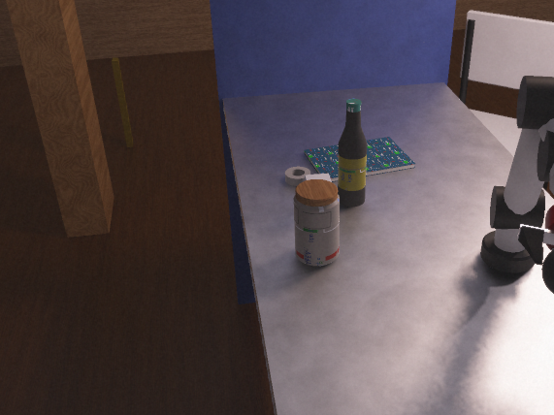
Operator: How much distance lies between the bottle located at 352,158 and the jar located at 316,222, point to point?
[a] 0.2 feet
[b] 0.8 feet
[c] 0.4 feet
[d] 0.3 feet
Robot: b
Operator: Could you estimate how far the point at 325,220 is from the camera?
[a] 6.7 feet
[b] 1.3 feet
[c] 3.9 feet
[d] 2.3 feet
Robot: c
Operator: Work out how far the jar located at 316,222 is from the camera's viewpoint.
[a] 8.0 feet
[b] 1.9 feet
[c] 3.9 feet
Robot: c
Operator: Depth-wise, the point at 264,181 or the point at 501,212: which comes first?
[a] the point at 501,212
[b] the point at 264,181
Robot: a
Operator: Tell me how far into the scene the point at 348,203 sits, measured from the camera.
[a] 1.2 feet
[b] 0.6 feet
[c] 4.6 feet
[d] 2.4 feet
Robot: c
